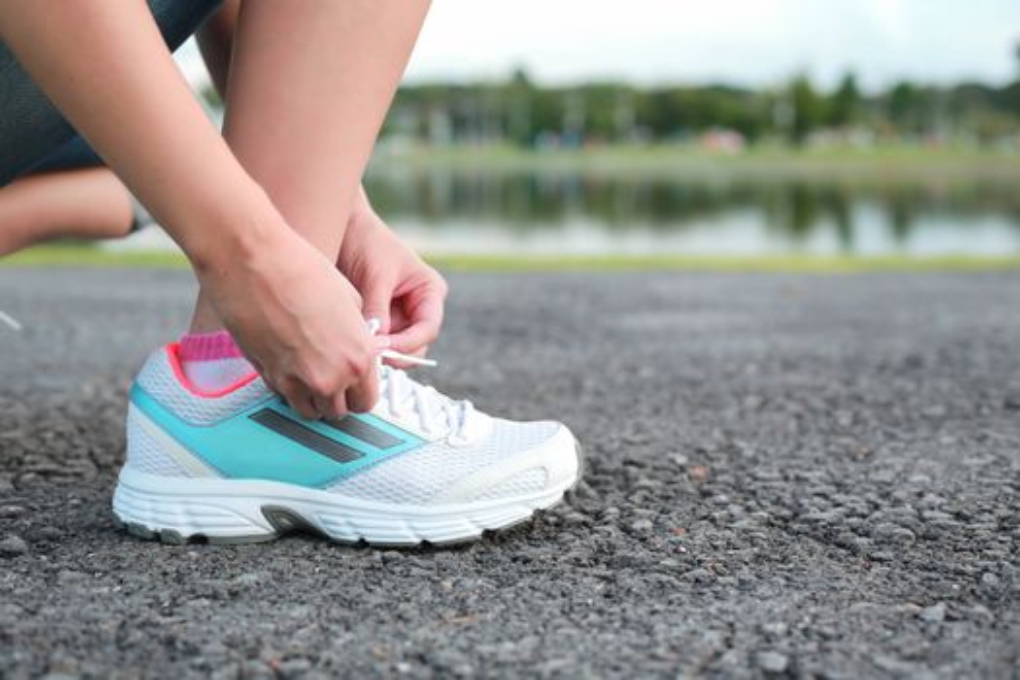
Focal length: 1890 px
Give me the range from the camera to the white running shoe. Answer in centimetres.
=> Around 106.6 cm.
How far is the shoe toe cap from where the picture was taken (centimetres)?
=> Around 108.8 cm.
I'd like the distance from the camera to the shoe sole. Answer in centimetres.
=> Around 107.8 cm.
